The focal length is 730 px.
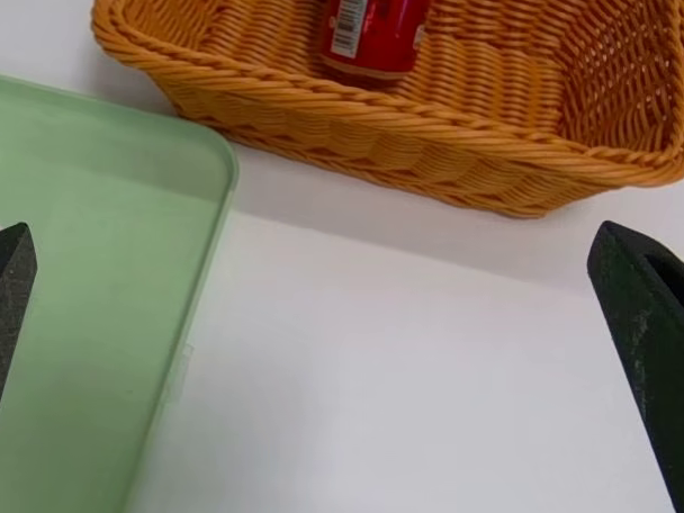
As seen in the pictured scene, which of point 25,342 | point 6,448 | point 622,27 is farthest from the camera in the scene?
point 622,27

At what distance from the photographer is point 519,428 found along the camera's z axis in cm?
36.4

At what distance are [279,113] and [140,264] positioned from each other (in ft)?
0.347

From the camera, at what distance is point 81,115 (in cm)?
41.2

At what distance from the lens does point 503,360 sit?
383 millimetres

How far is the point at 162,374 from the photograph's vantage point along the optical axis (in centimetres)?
34.0

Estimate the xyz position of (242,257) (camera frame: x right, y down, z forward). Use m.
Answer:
(-0.054, 0.000, 0.385)

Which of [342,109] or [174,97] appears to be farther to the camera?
[174,97]

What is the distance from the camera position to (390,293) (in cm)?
39.2

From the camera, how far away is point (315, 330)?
1.218 ft

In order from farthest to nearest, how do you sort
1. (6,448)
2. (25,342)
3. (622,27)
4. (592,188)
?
(622,27), (592,188), (25,342), (6,448)

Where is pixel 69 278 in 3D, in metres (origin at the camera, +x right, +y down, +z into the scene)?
(-0.139, 0.011, 0.357)

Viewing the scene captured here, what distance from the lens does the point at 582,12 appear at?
47.1 centimetres

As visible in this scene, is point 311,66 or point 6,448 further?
point 311,66

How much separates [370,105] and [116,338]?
163mm

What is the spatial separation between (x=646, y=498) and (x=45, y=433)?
0.280m

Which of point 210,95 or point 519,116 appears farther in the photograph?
point 519,116

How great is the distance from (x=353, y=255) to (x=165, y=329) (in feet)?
0.360

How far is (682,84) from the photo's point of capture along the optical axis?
37.8 cm

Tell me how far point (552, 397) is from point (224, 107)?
0.224 metres

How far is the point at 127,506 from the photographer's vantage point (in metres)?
0.304

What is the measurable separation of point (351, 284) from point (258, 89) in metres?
0.115

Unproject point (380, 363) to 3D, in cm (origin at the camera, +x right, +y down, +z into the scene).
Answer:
(1.8, 5.4, 36.8)
